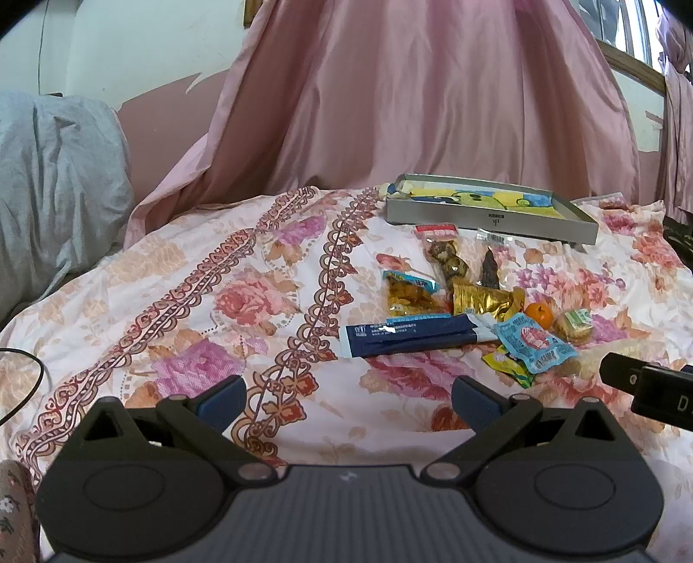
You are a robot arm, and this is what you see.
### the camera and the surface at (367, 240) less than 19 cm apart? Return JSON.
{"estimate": false}

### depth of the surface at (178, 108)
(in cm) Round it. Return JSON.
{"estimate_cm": 76}

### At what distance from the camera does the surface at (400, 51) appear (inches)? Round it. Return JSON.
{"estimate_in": 24}

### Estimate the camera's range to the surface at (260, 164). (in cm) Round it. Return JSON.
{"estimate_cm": 72}

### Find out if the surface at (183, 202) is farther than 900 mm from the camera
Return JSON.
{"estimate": false}

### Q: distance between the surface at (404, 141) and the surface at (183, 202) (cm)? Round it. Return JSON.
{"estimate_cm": 54}

